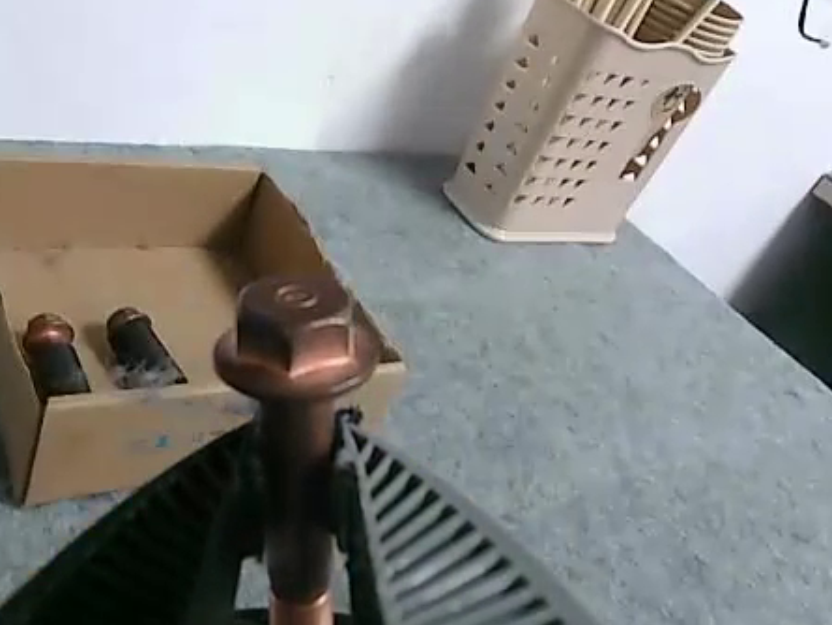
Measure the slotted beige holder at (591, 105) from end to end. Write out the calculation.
Actual size: about 16.0 cm
Edge pixels: (530, 240), (628, 40)
Size in pixels = sqrt((628 - 530)^2 + (240 - 40)^2) = 223 px
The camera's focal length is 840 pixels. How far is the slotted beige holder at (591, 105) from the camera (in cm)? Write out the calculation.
Distance = focal length * actual size / size in pixels = 840 * 16.0 / 223 = 60.3 cm
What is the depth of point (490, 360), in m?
0.494
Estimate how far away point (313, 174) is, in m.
0.605
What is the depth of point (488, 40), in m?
0.650
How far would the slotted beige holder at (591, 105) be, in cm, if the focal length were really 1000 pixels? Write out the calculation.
Distance = focal length * actual size / size in pixels = 1000 * 16.0 / 223 = 71.7 cm
